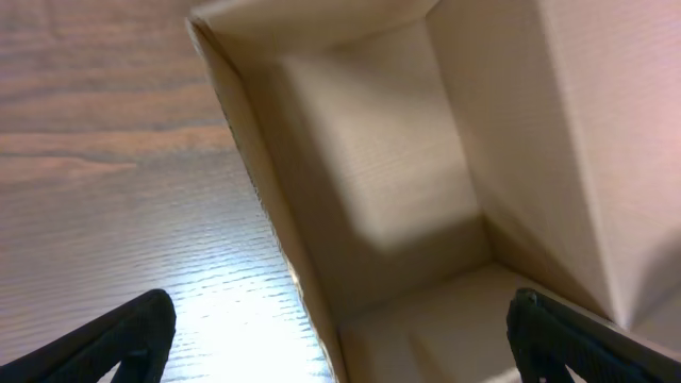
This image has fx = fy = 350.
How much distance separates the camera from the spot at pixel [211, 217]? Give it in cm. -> 23.0 centimetres
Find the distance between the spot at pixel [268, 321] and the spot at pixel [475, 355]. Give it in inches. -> 5.4 inches
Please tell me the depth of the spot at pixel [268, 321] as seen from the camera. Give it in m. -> 0.243 metres
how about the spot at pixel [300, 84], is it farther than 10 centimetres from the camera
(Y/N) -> Y
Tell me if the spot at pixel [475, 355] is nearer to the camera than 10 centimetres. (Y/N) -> N
